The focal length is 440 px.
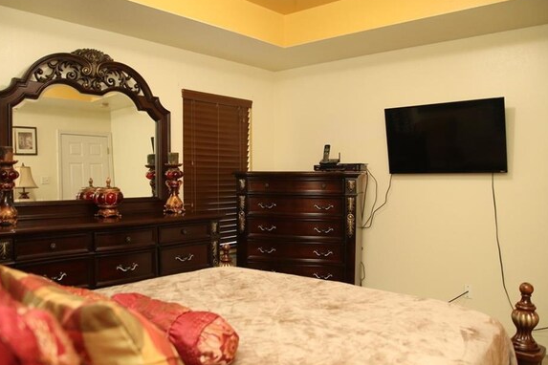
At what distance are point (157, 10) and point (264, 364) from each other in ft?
8.59

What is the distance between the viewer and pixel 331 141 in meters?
4.51

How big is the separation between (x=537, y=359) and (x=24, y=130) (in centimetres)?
322

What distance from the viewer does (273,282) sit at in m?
2.22

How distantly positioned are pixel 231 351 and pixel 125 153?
8.51 feet

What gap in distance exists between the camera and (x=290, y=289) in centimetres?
209

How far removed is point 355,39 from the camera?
3790mm

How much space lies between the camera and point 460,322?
1.67 meters

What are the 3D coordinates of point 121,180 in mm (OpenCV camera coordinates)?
(-1214, -19, 3467)

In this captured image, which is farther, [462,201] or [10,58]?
[462,201]

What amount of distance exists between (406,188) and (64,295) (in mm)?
3531

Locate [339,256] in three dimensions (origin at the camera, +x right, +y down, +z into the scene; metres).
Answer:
(0.56, 0.65, 3.82)

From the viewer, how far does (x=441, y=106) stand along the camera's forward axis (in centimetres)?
377

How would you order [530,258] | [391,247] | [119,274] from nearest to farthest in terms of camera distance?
[119,274] < [530,258] < [391,247]

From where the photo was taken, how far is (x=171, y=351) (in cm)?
97

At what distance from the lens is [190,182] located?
13.2ft

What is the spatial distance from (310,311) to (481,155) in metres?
2.50

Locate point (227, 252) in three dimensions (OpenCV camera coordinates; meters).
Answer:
(-0.32, 0.47, 2.93)

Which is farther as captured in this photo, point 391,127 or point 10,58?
point 391,127

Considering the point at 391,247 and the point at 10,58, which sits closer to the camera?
the point at 10,58

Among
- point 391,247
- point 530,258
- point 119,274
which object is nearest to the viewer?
point 119,274

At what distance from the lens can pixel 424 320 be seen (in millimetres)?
1677

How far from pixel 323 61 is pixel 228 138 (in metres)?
1.25
